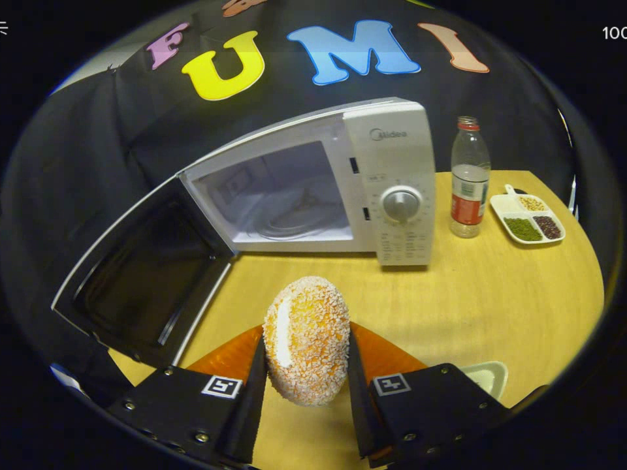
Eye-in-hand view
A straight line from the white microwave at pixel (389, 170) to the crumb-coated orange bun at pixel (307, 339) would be 17.4 centimetres long.
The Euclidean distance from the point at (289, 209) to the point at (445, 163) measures 51.7 centimetres.
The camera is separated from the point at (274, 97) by 49.8 centimetres.
